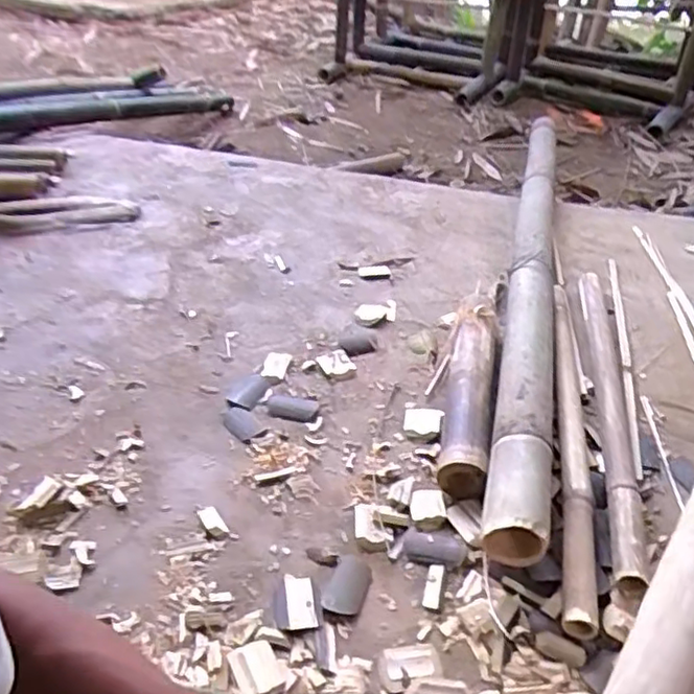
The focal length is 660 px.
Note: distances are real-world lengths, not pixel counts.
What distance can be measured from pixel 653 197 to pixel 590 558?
163.0cm

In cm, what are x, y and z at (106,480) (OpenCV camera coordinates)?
(-29.2, 16.2, 80.5)

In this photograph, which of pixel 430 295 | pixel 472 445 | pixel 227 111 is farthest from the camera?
pixel 227 111

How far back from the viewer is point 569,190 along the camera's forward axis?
2012 millimetres

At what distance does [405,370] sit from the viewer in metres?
1.004

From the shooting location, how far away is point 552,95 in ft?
8.451

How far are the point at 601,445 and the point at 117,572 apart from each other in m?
0.613

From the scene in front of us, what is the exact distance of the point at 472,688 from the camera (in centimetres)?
62.8

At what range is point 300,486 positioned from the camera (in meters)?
0.806

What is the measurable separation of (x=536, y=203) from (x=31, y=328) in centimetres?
103.4

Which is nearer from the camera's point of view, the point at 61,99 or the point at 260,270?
the point at 260,270

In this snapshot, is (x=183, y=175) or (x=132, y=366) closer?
(x=132, y=366)

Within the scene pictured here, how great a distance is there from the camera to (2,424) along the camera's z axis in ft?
2.892

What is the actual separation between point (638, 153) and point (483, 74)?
0.741 m

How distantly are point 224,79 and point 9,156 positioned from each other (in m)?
1.265

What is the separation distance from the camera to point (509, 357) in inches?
36.43

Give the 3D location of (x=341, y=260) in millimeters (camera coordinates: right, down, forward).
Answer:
(-11, -163, 1255)

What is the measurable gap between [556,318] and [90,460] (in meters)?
0.703

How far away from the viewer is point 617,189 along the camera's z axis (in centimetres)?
204.8

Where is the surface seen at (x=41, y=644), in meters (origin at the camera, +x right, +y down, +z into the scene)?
(-0.162, 0.157, 0.351)

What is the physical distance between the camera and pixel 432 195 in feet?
5.068

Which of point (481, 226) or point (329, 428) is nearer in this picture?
point (329, 428)

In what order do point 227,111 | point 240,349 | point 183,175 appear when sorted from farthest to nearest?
point 227,111, point 183,175, point 240,349
